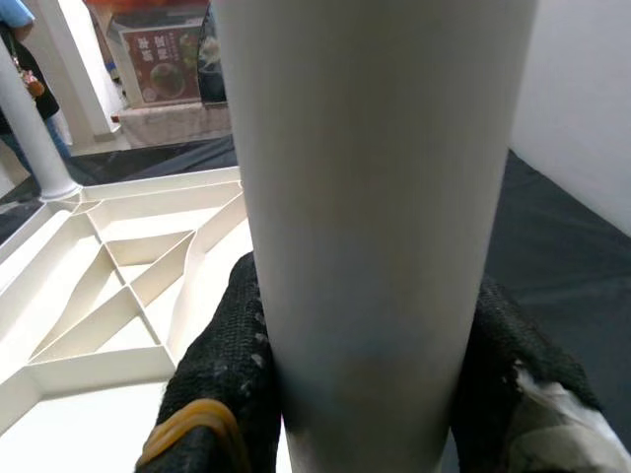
Depth estimate for the surface at (x=449, y=68), please. (in centimeters) Use a full sentence. -> From where the picture was taken, the surface at (x=449, y=68) is about 4.5 cm away.
Measure how far the surface at (x=398, y=186) and the surface at (x=128, y=44) are from each other. (in centimeters) Use a full sentence. -> Measured point to point, the surface at (x=398, y=186) and the surface at (x=128, y=44) are 120.6 cm apart.
From the camera's point of view, is the surface at (x=398, y=186) more than 10 cm away? -> No.
depth of the surface at (x=406, y=315)
(in centimeters) Use a full sentence. -> The distance between the lens and the surface at (x=406, y=315) is 5.3 cm.
Tell me by how much the surface at (x=158, y=43) is farther from the camera than the surface at (x=353, y=261). (in centimeters) Use a full sentence. -> The difference in camera distance, the surface at (x=158, y=43) minus the surface at (x=353, y=261), is 97.7 cm.
The surface at (x=128, y=44) is how far from the camera (centimeters)? Use a full sentence. -> The surface at (x=128, y=44) has a depth from the camera of 103.1 cm.
Tell me if the surface at (x=134, y=96) is nearer to the camera than 210 cm. -> Yes.
How far is the surface at (x=406, y=315) from the surface at (x=449, y=68) (centimeters)? Use a full sentence. -> The direct distance between the surface at (x=406, y=315) and the surface at (x=449, y=68) works out to 3.1 cm.
